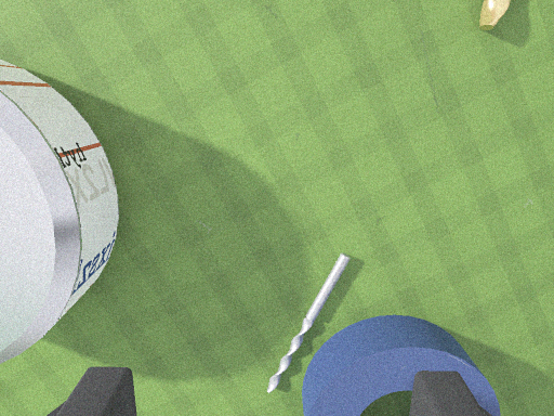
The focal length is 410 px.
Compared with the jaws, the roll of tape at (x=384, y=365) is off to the right.
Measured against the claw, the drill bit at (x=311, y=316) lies right.
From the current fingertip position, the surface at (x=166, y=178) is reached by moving 3 cm to the left, 3 cm up and 6 cm forward.
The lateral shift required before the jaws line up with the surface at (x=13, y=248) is 6 cm to the left.
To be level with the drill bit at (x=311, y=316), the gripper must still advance 6 cm.
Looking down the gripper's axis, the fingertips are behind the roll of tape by 4 cm.
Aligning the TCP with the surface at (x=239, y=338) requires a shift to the left.
